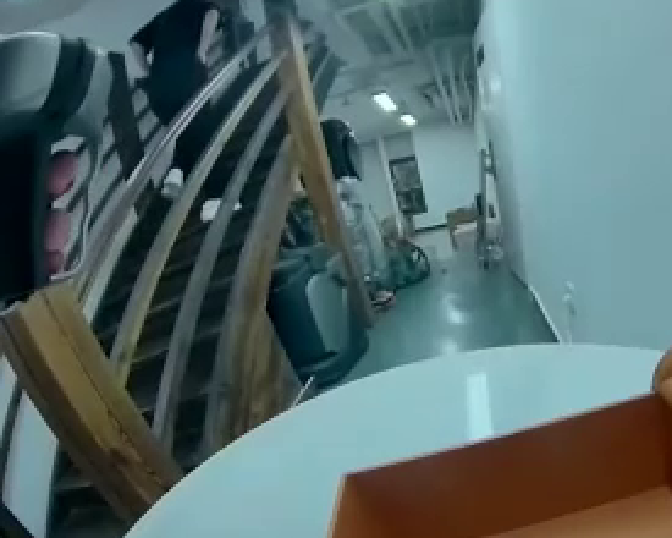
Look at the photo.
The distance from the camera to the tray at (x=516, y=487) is 0.11m.
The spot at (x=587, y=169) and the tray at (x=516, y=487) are 0.97m apart.
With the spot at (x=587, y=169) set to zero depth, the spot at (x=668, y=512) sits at -0.75m.
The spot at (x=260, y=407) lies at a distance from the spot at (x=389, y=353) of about 0.96m.
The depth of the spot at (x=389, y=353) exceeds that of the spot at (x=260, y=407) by 0.70m.
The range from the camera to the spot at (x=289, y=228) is 2.69m.
